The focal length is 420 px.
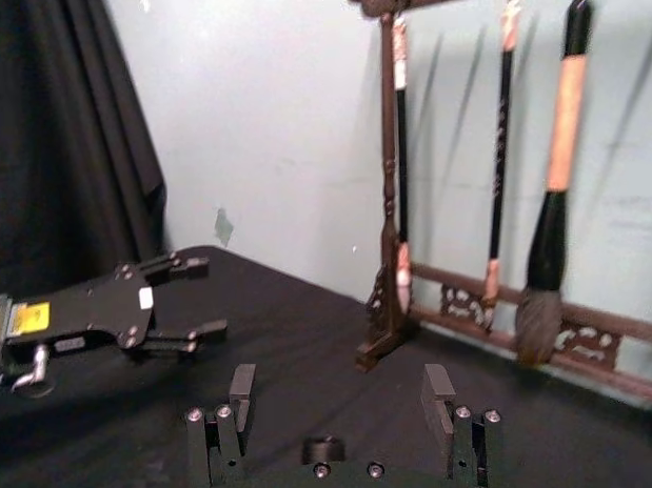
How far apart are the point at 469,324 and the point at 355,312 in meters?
0.179

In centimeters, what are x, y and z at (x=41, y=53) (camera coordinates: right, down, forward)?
(-54.6, -36.8, 78.5)

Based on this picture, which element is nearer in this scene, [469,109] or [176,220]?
[469,109]

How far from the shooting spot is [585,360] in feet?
1.032

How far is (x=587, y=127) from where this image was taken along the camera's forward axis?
1.034ft

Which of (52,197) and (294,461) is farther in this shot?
(52,197)

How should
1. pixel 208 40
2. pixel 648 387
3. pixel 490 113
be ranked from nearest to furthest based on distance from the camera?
pixel 648 387
pixel 490 113
pixel 208 40

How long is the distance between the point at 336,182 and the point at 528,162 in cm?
24.1

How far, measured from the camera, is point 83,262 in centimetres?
89.3

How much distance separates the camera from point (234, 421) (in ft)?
0.440

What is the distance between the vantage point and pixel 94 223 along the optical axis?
34.98 inches

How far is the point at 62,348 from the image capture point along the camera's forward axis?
294 millimetres

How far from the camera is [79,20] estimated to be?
2.607 ft

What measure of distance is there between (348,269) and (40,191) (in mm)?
651

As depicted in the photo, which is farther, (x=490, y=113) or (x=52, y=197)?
(x=52, y=197)

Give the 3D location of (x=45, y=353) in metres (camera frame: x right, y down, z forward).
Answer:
(-0.195, 0.077, 0.283)

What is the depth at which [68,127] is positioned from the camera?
2.714 feet

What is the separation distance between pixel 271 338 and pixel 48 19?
76.5 centimetres

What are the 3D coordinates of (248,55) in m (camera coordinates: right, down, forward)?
(-0.110, -0.267, 0.583)

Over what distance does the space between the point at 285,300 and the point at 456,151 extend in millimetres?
304

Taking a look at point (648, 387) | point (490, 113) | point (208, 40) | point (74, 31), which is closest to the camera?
point (648, 387)

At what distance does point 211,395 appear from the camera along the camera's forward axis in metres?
0.406

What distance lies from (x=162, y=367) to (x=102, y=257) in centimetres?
56.6
